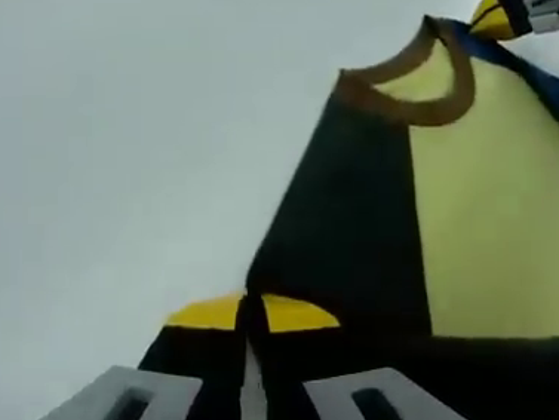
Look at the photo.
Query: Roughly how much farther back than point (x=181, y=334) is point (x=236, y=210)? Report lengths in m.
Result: 0.063
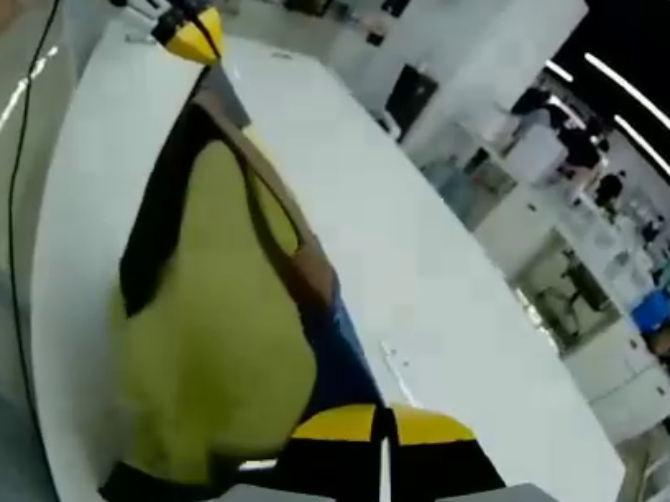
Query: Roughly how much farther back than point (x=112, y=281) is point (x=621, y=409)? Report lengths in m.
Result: 1.041
